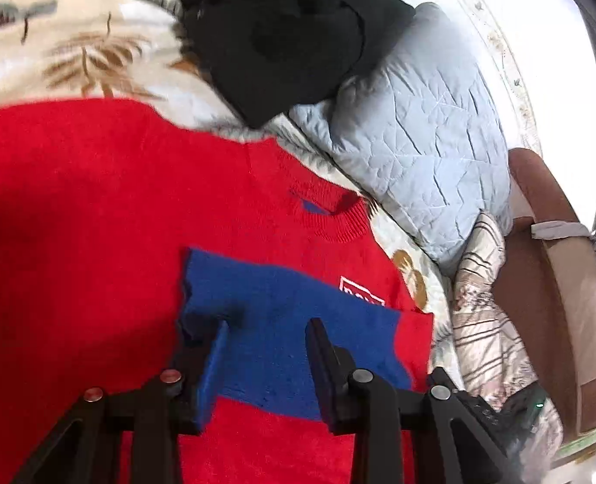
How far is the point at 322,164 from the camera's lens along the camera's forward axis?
1.126ft

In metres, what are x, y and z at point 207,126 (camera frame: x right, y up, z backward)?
(-0.080, 0.107, -0.218)

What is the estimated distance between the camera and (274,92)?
0.254m

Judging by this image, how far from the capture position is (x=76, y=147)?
98 millimetres

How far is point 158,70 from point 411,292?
0.450 meters

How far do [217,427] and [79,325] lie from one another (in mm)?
82

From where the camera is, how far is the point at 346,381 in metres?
0.077

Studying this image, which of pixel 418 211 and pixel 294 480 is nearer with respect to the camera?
pixel 294 480

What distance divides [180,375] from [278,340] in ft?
0.286

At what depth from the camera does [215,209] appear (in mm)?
166

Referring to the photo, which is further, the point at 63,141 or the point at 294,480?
the point at 294,480

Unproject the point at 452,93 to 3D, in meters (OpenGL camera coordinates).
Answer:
(0.259, 0.241, -0.331)

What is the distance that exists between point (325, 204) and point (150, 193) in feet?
0.594

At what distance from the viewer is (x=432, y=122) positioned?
1.132ft

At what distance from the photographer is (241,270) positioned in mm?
157

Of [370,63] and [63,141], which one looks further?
[370,63]

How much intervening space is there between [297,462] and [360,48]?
40.3cm

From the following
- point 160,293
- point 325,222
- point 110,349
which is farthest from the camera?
point 325,222

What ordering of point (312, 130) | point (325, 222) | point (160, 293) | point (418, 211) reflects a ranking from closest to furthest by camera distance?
point (160, 293) → point (325, 222) → point (312, 130) → point (418, 211)

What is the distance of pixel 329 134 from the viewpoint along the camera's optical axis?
340 millimetres

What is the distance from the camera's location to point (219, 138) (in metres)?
0.197

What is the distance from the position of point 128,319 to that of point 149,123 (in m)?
0.120

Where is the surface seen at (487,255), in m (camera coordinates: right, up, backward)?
(0.443, -0.024, -0.503)
